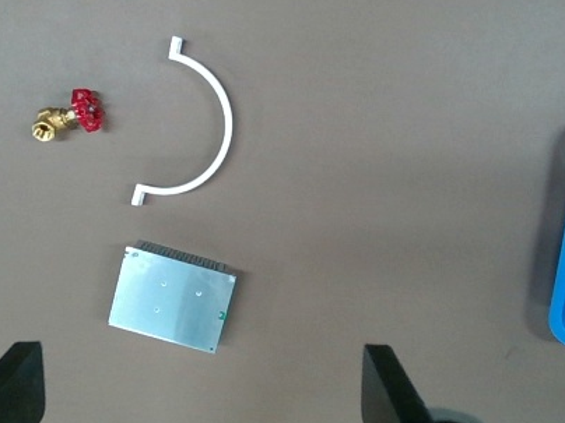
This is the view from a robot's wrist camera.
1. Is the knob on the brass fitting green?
No, it's red.
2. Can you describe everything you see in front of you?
I see a plain grey-brown surface with a brass valve with a red knob, a white curved piece and a silver metal box, all on the left side. Part of a blue object shows at the right edge. Dark gripper fingers are visible along the bottom.
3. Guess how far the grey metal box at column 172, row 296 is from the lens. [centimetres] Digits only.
62.4
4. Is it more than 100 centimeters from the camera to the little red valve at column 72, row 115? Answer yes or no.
no
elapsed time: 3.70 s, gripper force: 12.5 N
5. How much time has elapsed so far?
3.70 s
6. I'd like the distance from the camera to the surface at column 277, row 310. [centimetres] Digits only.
67.1
